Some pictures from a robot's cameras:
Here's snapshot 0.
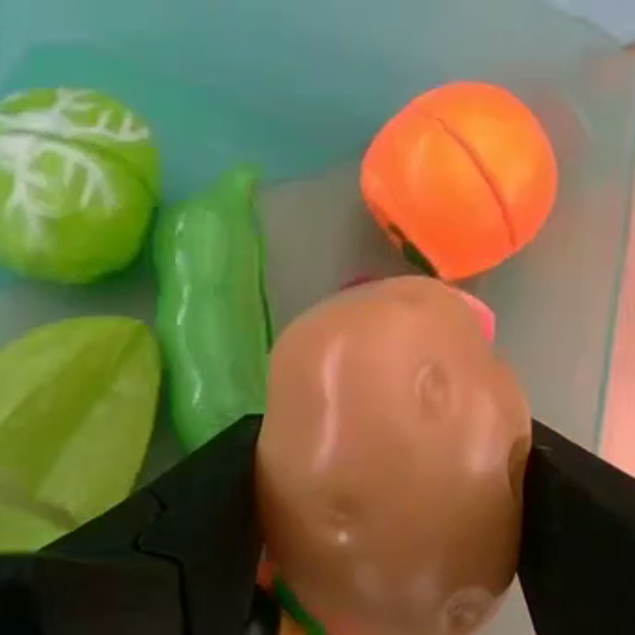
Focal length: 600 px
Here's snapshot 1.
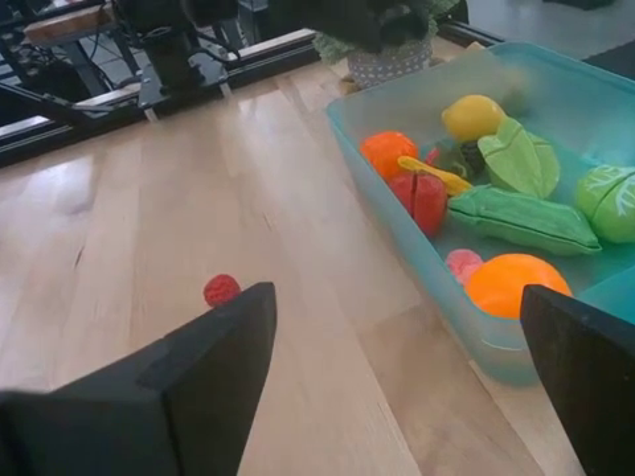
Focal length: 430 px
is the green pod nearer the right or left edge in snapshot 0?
left

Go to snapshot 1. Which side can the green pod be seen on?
right

